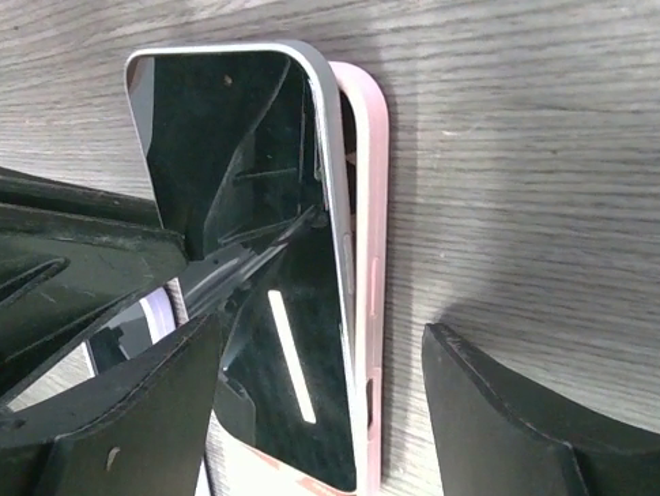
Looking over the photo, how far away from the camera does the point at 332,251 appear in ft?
0.446

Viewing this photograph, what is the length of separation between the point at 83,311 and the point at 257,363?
0.057m

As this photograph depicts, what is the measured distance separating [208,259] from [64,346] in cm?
4.9

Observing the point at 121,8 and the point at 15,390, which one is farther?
the point at 121,8

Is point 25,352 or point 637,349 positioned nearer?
point 637,349

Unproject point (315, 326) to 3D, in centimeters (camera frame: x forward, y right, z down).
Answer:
(15.3, -0.4, 2.3)

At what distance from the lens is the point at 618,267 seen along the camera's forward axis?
0.374 ft

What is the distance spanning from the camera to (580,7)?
0.102 metres

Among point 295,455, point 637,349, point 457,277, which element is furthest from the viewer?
point 295,455

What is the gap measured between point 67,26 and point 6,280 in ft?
0.380

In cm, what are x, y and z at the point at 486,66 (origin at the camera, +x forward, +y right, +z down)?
(11.7, 3.4, -3.9)

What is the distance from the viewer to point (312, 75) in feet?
0.386

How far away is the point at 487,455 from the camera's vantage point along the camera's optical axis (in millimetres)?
88

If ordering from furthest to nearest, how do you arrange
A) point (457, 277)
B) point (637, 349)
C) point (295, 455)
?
point (295, 455) → point (457, 277) → point (637, 349)

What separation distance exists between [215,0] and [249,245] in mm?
72

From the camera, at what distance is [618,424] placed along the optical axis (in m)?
0.077

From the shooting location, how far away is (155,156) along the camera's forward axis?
0.161 m

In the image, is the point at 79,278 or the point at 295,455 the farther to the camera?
the point at 295,455

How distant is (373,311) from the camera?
0.148 m

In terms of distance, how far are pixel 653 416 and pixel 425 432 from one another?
67 millimetres

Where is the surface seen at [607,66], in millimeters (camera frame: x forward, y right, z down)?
(103, 53, -35)

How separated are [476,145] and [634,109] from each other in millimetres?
33

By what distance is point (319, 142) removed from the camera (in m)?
0.124
